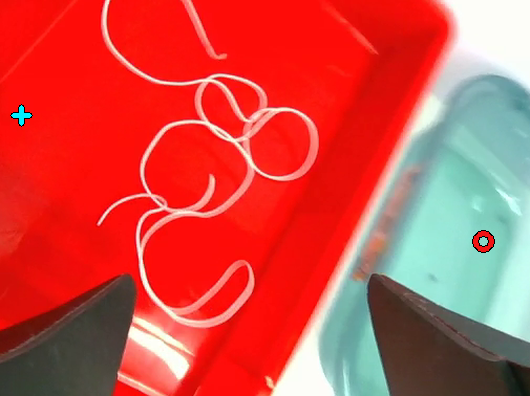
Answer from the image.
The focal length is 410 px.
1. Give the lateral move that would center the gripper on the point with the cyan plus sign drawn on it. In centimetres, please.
left by 16
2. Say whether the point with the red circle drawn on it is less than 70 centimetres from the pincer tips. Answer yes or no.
Yes.
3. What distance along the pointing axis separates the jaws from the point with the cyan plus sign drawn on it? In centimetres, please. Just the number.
19
